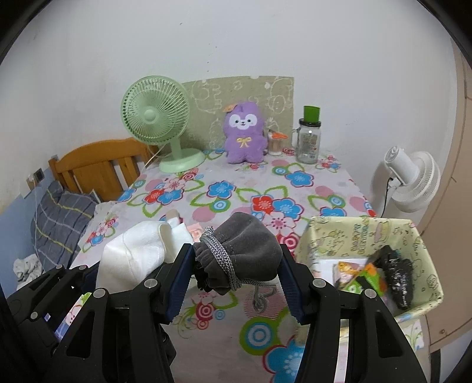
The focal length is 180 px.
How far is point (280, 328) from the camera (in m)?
0.20
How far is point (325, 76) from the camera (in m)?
0.48
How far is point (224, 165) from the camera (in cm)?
57.9
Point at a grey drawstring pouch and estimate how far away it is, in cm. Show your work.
Pixel: (245, 250)
Edges: (195, 261), (278, 242)
Apparent size = sqrt((278 - 195)^2 + (261 - 242)^2) = 85 px
Actual size ≈ 5.2 cm
Distance = focal length * actual size / apparent size = 180 * 5.2 / 85 = 11.0 cm
